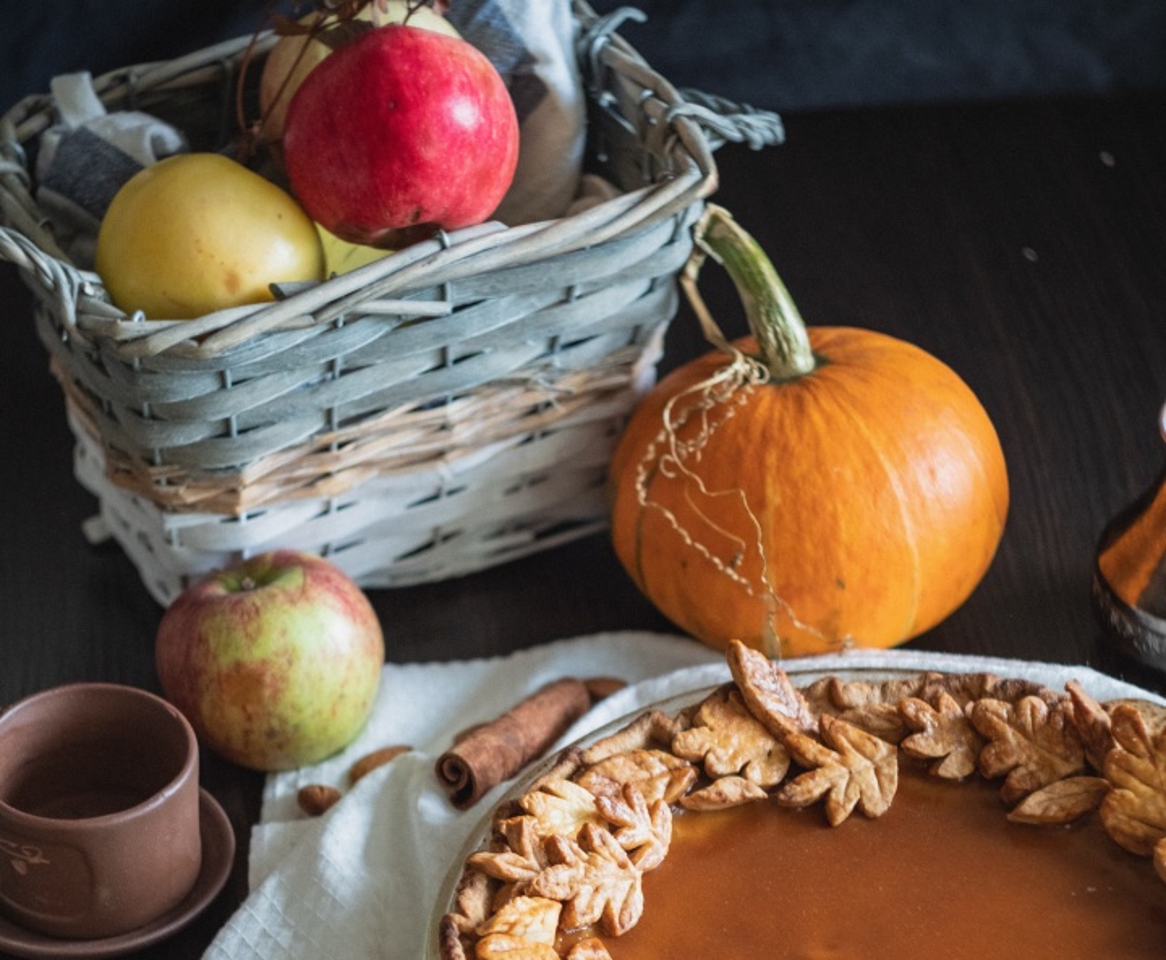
distance camera the spot at <791, 698>
[centimeters]
77.0cm or so.
Along the viewing direction, how far away is the yellow apple seen at <203, 238>? [centimeters]
82.8cm or so.
From where this photo was taken, how far away is the red apple seen at <400, 136>? [centimeters]
It's about 82.6cm away.
Estimate the camera's range to the green apple seen at <272, 659>. [centimeters]
84.0cm.
How far from the camera would you say the cinnamon stick is? [centimeters]
Roughly 85.2cm.
Where along the depth axis is the orange pumpkin, counting from the camera? [centimeters]
That's 85.6cm.
is the spot at <651, 538> nearer to camera compared to the spot at <941, 735>
No.
distance from the red apple seen at <400, 136> to the cinnamon stick seen at <510, 740>? [centimeters]
Approximately 20.3cm.
